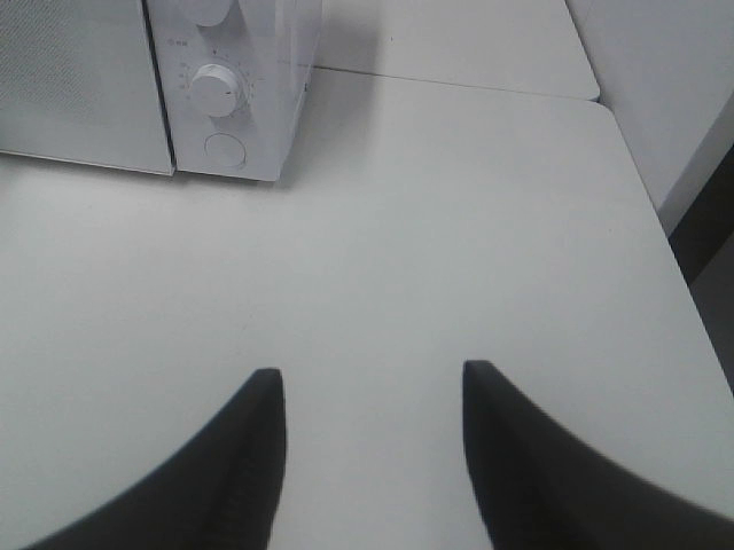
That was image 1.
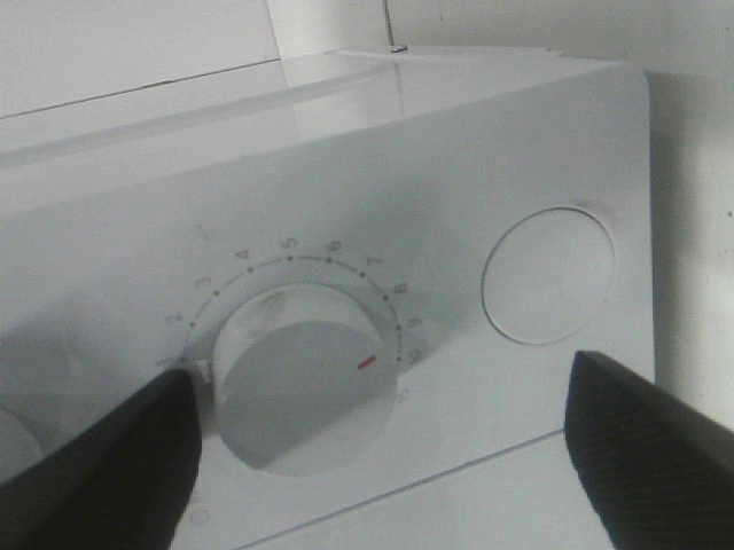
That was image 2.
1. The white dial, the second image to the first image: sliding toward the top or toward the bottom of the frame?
toward the top
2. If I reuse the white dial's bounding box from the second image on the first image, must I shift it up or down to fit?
up
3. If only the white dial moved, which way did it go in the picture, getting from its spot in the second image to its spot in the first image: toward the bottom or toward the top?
toward the top
